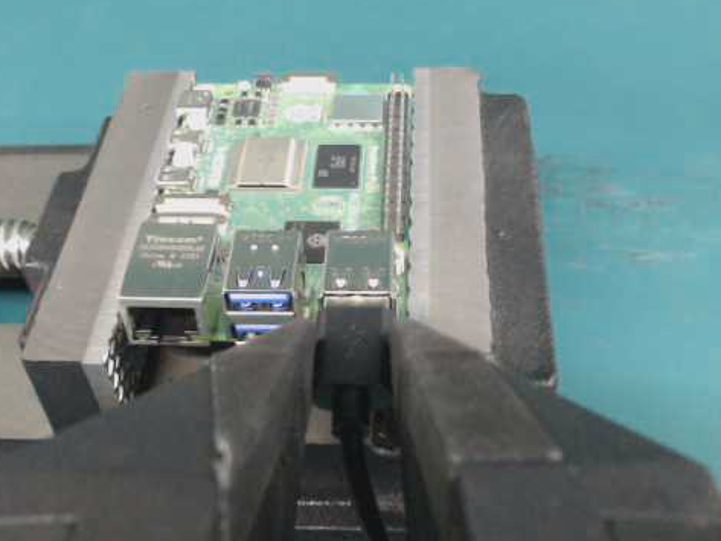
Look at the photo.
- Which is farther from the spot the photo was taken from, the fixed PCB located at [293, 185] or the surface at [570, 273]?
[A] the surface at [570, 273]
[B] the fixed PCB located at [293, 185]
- A
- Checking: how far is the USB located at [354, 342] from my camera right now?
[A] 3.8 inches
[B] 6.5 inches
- B
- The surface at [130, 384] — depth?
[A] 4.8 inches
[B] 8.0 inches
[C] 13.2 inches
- B
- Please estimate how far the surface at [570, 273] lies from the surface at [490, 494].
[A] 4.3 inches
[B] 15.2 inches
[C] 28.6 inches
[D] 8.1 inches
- D
